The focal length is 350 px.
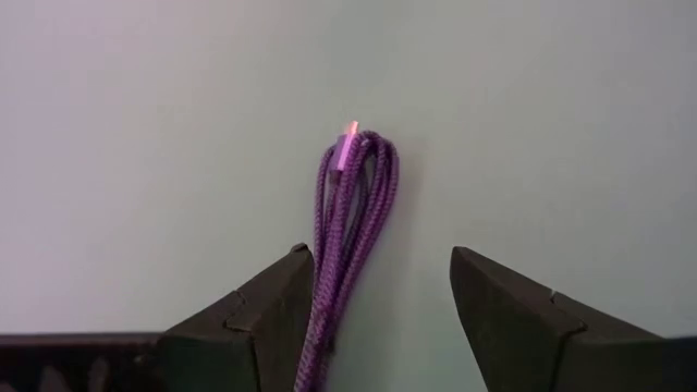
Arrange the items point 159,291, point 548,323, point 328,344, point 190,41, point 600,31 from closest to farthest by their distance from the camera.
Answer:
1. point 548,323
2. point 328,344
3. point 159,291
4. point 600,31
5. point 190,41

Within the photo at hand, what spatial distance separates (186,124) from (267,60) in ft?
0.18

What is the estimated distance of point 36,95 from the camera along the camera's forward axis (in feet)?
0.65

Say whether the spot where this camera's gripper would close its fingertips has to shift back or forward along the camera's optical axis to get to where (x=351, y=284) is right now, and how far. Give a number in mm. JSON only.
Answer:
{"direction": "forward", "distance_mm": 24}

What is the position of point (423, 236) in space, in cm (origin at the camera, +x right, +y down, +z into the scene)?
(2.9, 1.6, 14.6)

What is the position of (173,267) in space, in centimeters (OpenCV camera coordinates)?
(-7.7, 3.0, 15.2)

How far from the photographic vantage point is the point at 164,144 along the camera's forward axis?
0.18 m

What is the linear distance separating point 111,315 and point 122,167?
0.233 feet

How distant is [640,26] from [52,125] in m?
0.31

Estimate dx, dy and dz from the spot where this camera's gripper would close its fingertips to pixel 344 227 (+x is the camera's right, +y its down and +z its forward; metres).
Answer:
(-0.013, -0.008, 0.031)

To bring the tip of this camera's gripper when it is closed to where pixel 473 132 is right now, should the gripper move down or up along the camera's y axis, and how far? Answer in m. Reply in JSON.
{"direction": "up", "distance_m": 0.049}

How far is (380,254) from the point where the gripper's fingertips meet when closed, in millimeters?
35

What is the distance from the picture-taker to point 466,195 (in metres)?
0.15

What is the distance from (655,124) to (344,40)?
0.496 ft

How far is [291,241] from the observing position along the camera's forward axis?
0.15 m

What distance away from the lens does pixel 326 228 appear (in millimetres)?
144

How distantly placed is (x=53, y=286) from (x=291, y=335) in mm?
139

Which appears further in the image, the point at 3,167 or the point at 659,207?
the point at 3,167

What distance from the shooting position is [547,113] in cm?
16.1

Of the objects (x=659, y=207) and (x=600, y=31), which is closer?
(x=659, y=207)

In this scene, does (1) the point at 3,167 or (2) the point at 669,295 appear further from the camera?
(1) the point at 3,167

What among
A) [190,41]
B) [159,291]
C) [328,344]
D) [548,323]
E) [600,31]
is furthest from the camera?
[190,41]

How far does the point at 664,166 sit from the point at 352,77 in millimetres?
143

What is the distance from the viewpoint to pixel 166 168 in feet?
0.56

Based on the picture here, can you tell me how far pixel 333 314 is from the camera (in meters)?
0.13

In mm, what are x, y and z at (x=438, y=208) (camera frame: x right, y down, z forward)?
(37, 4, 149)

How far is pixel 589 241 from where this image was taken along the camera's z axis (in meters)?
0.14
